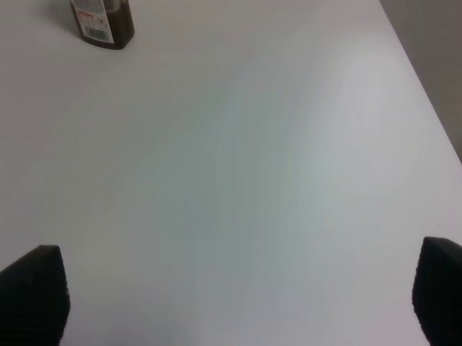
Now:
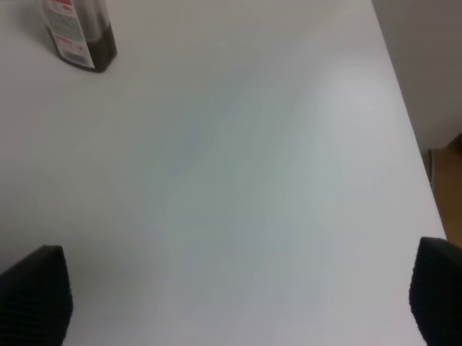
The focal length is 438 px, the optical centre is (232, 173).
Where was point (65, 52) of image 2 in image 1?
[87, 28]
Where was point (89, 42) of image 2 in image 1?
[109, 13]
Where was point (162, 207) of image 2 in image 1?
[177, 147]
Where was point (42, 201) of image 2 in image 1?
[64, 143]
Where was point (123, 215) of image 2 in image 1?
[139, 154]
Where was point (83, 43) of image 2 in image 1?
[103, 15]
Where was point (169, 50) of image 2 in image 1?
[180, 30]
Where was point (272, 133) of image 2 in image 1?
[279, 89]
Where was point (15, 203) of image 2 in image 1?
[39, 145]
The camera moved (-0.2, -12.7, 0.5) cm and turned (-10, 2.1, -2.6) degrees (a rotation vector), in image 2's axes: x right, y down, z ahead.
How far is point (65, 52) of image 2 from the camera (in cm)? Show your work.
Match in image 1: (87, 28)
Lens distortion: small
Without the rotation = (87, 28) rotated by (10, -2.1, 2.6) degrees = (66, -73)
Parallax in y = -73 - 52 = -125 px
Pixels from centre = -73 - 173 = -246 px
Depth = (focal length × move down - pixels from centre × move ahead) / parallax = (438 × (-12.7) - (-246) × 0.5) / (-125) = (-5562.6 - (-123)) / (-125) = -5439.6 / (-125) = 43.5 cm
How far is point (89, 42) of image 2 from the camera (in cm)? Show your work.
Match in image 1: (109, 13)
Lens distortion: small
Without the rotation = (109, 13) rotated by (10, -2.1, 2.6) degrees = (90, -90)
Parallax in y = -90 - 42 = -132 px
Pixels from centre = -90 - 173 = -263 px
Depth = (focal length × move down - pixels from centre × move ahead) / parallax = (438 × (-12.7) - (-263) × 0.5) / (-132) = (-5562.6 - (-131.5)) / (-132) = -5431.1 / (-132) = 41.1 cm
